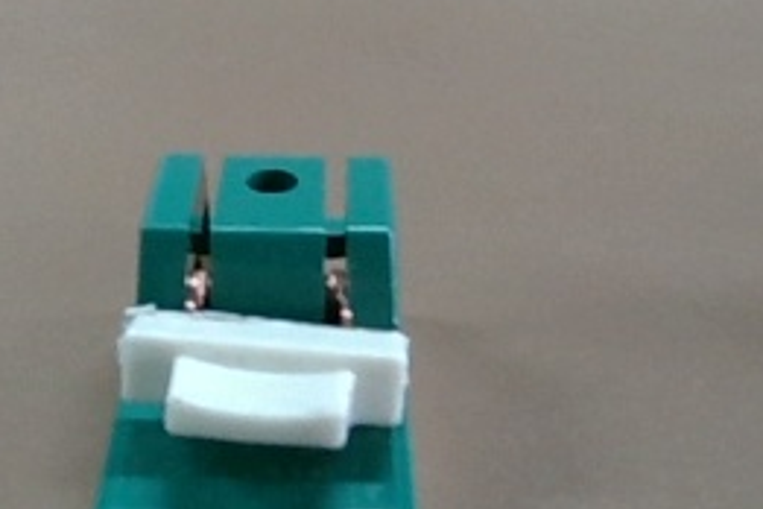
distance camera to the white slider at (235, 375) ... 0.15 meters
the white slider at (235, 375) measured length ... 0.04 meters
